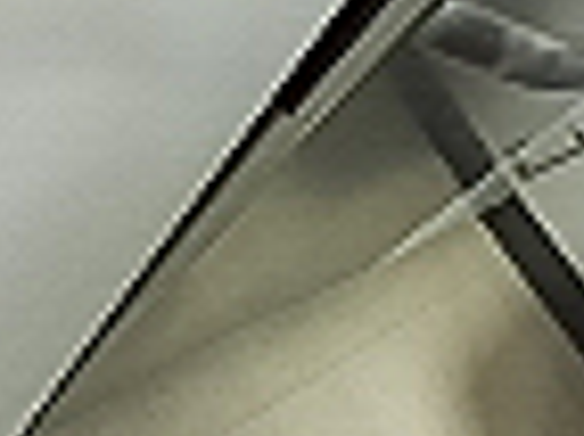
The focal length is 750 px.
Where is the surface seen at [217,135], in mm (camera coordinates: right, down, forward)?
(-38, -43, 392)

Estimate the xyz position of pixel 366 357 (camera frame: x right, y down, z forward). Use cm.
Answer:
(12.6, 23.5, 126.1)

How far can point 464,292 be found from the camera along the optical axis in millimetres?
1477

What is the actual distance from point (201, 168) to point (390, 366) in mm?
929

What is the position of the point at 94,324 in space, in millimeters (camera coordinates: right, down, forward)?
(-150, 82, 588)

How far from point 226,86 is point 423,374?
41.12 inches

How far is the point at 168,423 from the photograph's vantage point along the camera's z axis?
1.032 metres

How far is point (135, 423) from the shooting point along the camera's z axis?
100.8cm

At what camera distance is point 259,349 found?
1.163 meters

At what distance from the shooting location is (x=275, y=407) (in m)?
1.126

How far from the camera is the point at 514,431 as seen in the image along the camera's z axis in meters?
1.338

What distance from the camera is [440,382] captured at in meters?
1.313

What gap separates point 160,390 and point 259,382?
15.7cm

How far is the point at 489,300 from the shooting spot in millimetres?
1498

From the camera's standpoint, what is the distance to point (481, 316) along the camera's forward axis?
146.3 cm

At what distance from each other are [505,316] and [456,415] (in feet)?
0.964

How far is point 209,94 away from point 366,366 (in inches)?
38.04
